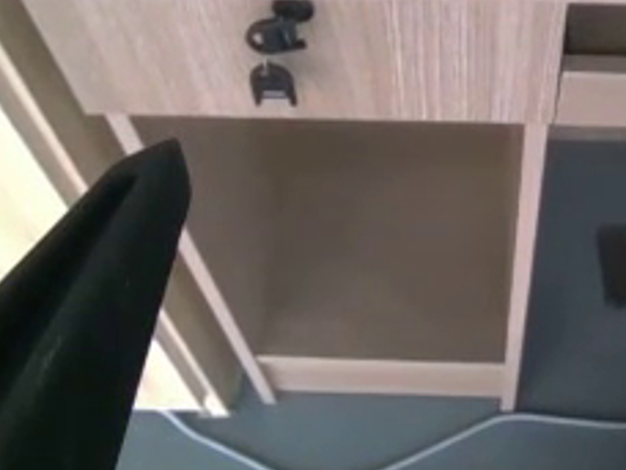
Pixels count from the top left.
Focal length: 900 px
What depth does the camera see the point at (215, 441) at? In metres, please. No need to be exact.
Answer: 1.06
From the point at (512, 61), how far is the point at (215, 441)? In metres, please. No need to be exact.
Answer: 0.69
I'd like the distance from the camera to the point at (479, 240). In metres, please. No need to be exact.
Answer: 1.00
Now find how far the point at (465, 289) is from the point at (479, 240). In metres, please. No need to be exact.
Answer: 0.06
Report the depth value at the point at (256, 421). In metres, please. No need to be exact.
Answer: 1.06
